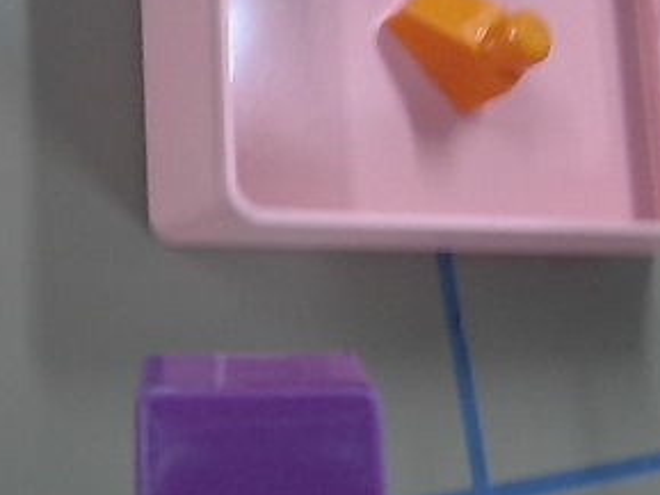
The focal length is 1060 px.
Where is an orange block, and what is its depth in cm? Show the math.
Position in the image: (473, 44)
Edges: (427, 70), (501, 6)
Size in the image = √((501 - 427)² + (70 - 6)²) = 98 px
Physical size ≈ 4.5 cm
Distance from the camera = focal length × physical size / size in the image = 1060 × 4.5 / 98 = 48.7 cm
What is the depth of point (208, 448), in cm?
12.4
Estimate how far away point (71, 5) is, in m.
0.47
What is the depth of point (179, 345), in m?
0.47
